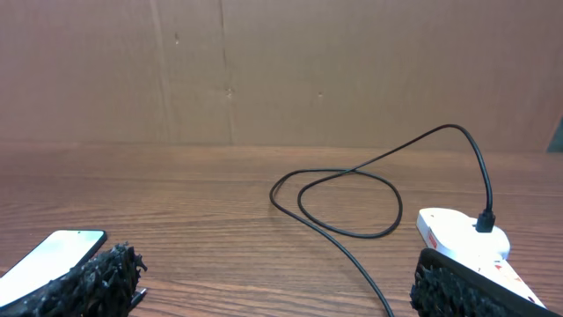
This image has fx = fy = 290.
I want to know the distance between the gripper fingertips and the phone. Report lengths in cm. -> 37.1 centimeters, roughly.
